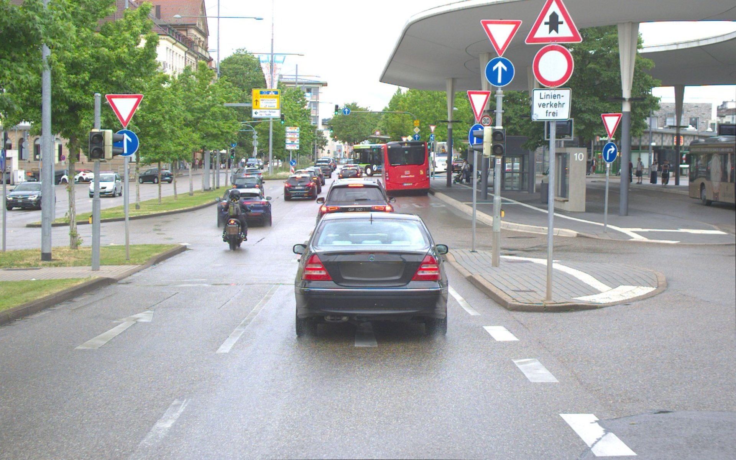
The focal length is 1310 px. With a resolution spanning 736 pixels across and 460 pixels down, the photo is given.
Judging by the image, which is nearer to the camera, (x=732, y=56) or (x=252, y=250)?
(x=252, y=250)

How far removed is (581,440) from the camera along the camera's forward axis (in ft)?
28.5

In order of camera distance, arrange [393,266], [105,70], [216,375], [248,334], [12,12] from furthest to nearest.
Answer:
[105,70]
[12,12]
[248,334]
[393,266]
[216,375]

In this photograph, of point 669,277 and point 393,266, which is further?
point 669,277

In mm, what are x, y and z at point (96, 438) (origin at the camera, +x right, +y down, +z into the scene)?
(-1789, 1404, 8720)

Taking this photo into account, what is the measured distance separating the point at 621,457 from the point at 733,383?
332cm

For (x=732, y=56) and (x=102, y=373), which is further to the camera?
(x=732, y=56)

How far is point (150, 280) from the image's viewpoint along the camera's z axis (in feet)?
79.5

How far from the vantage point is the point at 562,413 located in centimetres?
968

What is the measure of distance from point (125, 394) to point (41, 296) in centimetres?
921

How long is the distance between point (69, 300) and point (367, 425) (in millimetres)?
11206

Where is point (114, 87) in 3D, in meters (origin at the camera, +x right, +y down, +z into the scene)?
(-5.89, -3.20, 30.80)

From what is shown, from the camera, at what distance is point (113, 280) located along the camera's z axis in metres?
23.0

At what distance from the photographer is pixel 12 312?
16.9 m

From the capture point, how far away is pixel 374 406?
10.1 metres

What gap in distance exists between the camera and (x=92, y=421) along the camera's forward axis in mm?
9279

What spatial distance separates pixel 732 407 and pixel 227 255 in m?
22.5

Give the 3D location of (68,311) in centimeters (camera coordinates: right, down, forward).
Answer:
(-412, 119, 1824)

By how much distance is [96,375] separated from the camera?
38.1 feet

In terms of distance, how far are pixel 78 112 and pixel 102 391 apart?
69.8 ft

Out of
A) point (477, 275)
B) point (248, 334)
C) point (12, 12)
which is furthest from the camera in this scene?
point (477, 275)

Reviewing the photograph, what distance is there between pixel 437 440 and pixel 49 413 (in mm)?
2991

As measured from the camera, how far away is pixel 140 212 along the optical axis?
2249 inches
